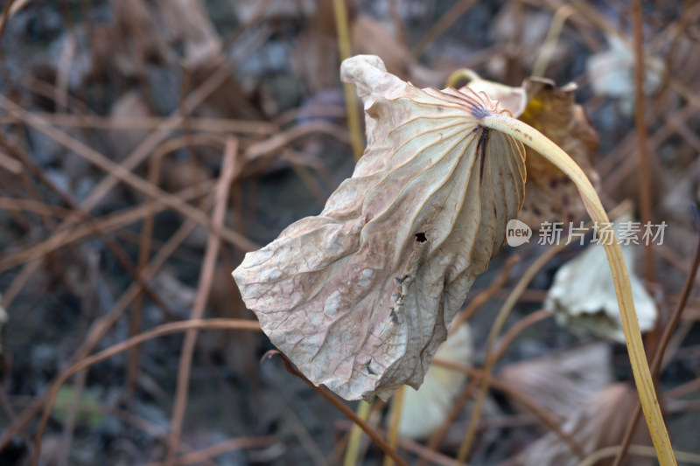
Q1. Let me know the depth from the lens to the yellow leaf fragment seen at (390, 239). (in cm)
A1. 56.7 centimetres

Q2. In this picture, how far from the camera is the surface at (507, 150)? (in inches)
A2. 22.0 inches

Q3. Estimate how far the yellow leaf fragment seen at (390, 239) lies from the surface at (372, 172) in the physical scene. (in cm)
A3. 4.3 centimetres

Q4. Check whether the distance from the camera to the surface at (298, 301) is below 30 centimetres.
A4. No

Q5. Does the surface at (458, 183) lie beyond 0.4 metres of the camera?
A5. Yes

